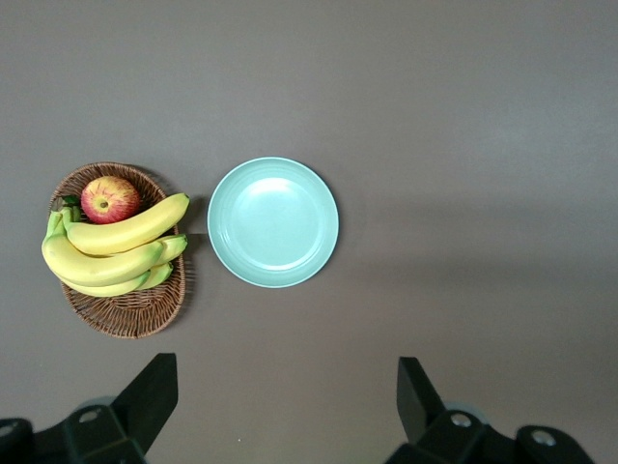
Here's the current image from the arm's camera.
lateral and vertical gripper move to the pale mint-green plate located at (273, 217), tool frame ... Left: 50mm, up: 54mm.
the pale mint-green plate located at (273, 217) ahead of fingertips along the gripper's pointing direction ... 422mm.
